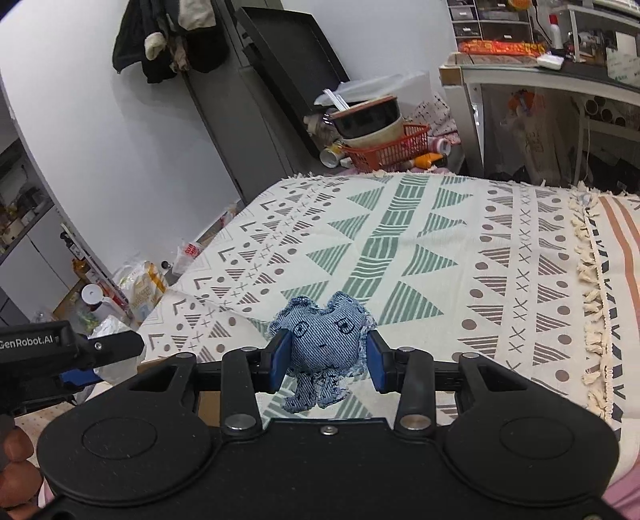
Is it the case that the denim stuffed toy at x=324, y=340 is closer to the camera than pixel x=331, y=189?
Yep

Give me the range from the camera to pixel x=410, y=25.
68 cm

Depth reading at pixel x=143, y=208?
125 cm

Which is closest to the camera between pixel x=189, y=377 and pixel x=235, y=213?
Pixel x=189, y=377

